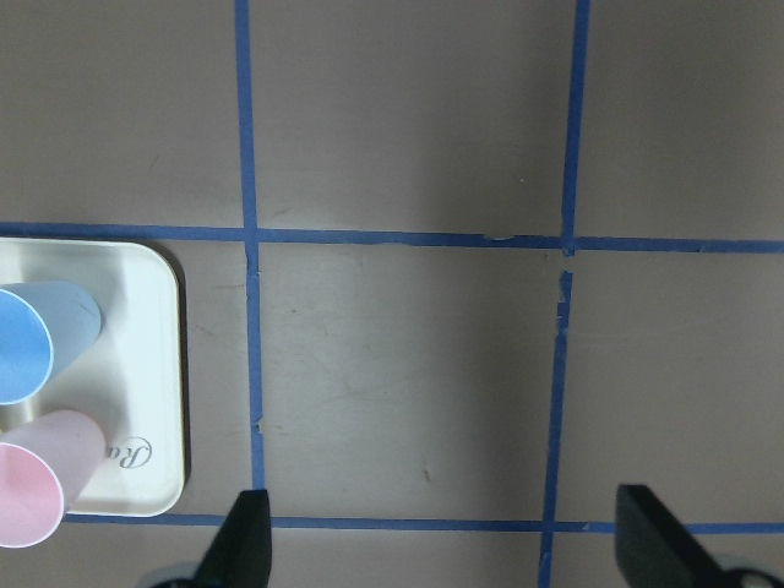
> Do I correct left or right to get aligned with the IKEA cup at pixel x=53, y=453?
Left
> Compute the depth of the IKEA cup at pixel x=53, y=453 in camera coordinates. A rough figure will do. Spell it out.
Thirty-eight centimetres
